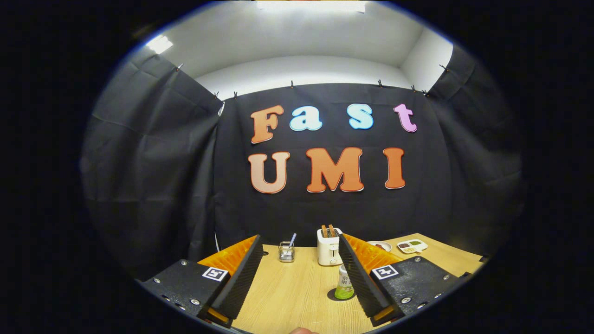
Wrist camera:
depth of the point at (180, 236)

615 millimeters

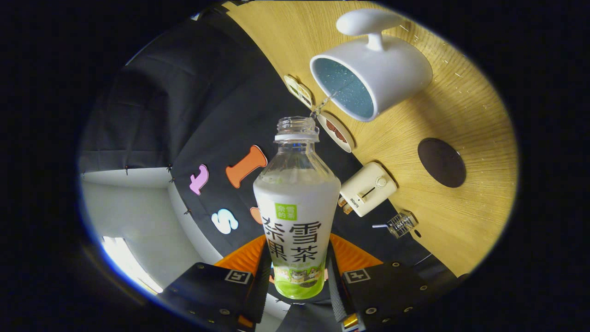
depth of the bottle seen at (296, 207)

81 millimeters

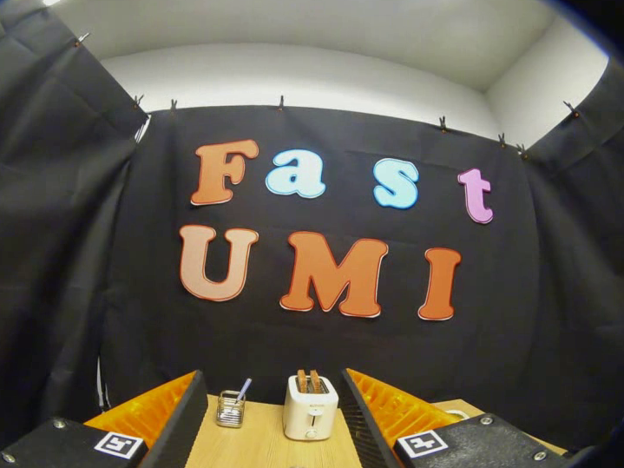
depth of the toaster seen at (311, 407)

528 millimeters

